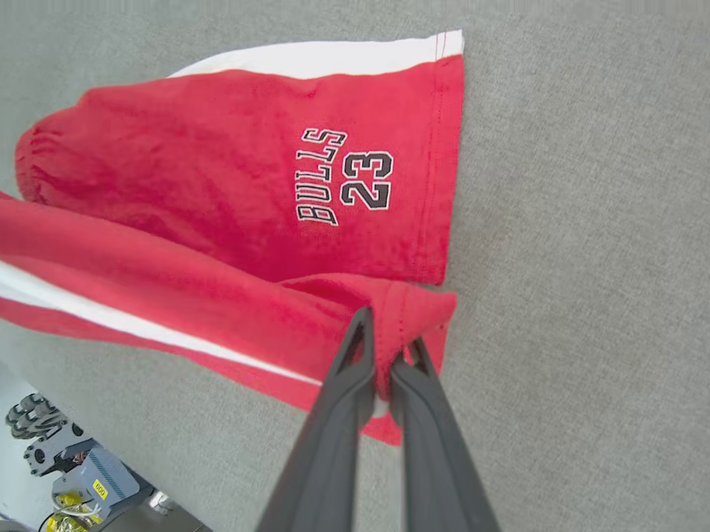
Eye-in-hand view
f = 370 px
**Question:** Which of the two, the point at (179,436) or the point at (691,134), is further from the camera?
**Answer:** point at (179,436)

**Question:** Measure the point at (179,436) to the point at (683,355), straight line. In inches, please.
**Answer:** 12.5

**Question:** Please tell me the depth of the point at (319,235) as seen from the camera. In inches, please.
**Answer:** 8.6

**Question:** what depth is the point at (690,385) at
In inches, please.
**Answer:** 7.0

